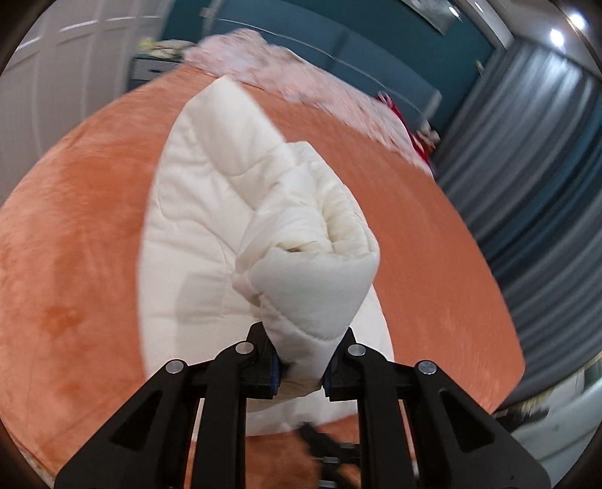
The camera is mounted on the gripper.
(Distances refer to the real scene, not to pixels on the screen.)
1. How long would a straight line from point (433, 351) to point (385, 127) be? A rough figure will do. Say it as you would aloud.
one hundred thirty-five centimetres
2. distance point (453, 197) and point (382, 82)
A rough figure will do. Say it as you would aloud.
one hundred thirteen centimetres
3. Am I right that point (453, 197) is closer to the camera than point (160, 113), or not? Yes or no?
no
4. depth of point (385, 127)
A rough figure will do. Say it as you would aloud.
one hundred twenty-eight centimetres
